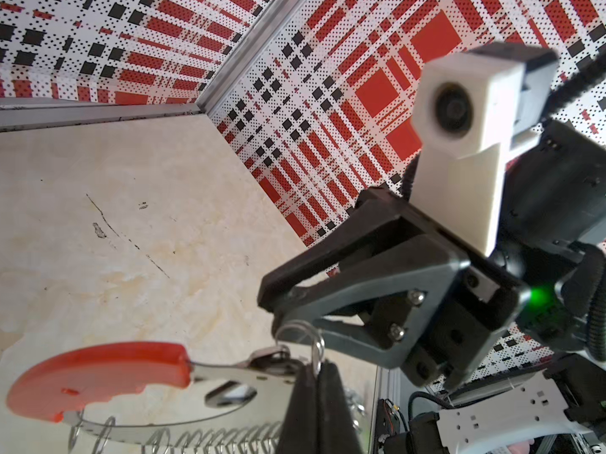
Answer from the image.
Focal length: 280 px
Of the spot at x=293, y=289 and the spot at x=256, y=134, the one in front from the camera's view is the spot at x=293, y=289.
From where the picture was taken, the spot at x=84, y=126 is about 44 cm away.
The spot at x=566, y=303 appears at a camera distance of 19 cm.
Between the spot at x=267, y=139 and the spot at x=366, y=17, the one that comes first in depth is the spot at x=366, y=17.
The spot at x=176, y=31 has a depth from the camera of 50 cm.
